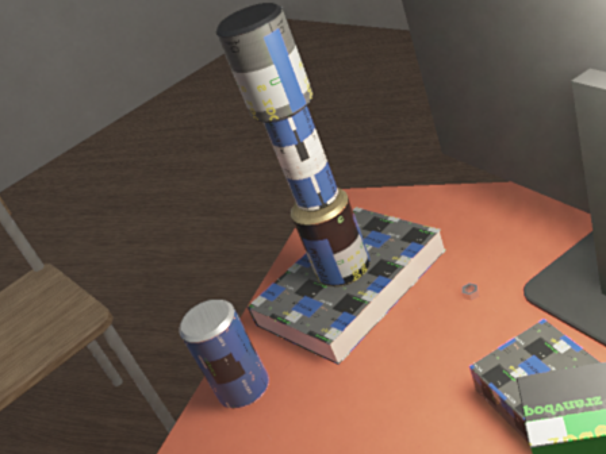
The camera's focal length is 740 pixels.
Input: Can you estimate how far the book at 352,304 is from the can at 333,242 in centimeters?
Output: 8.0 cm.
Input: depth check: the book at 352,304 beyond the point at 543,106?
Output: Yes.
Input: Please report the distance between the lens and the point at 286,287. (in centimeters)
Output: 97.7 cm.
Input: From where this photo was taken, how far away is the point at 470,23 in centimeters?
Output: 79.5 cm.
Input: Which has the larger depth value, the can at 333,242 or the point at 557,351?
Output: The can at 333,242.
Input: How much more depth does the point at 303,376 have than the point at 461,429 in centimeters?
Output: 13.5 cm.
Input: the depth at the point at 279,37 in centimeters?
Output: 76.3 cm.
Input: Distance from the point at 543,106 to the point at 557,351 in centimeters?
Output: 25.5 cm.
